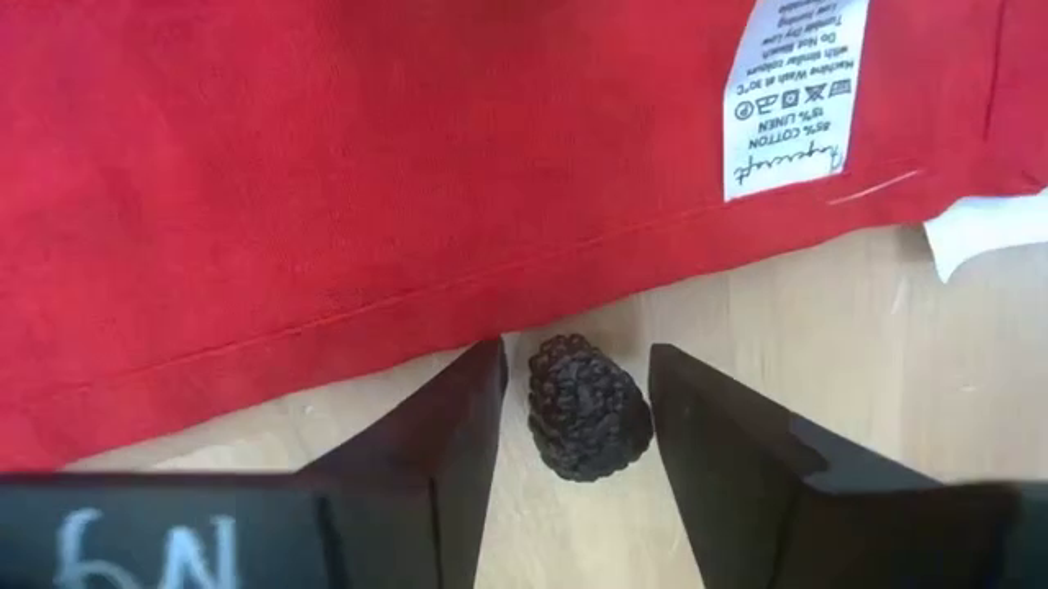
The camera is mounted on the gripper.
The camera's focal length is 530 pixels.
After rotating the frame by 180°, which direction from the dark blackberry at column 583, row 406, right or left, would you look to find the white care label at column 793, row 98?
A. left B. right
A
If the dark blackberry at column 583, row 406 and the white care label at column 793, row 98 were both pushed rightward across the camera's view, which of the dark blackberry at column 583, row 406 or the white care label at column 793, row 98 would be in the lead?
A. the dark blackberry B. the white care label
B
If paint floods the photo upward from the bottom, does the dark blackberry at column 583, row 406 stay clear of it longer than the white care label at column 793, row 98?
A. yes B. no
B
